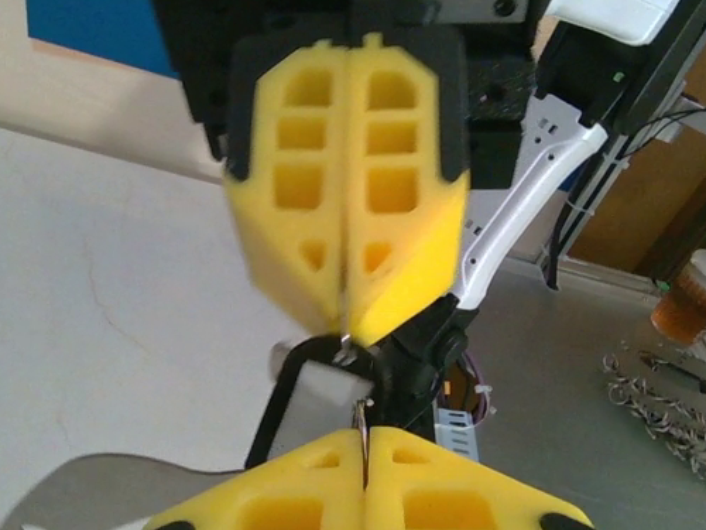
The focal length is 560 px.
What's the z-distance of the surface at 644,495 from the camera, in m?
Approximately 0.590 metres
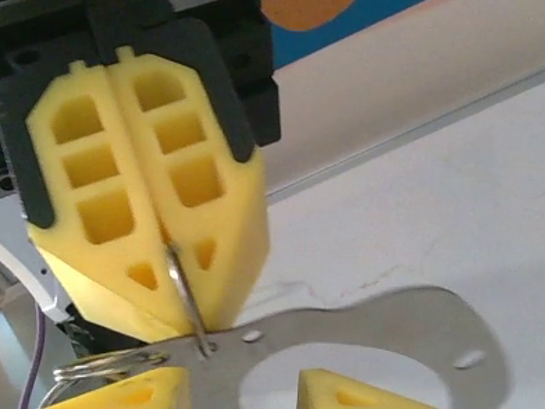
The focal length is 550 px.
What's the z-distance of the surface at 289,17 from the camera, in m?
Approximately 0.707 metres
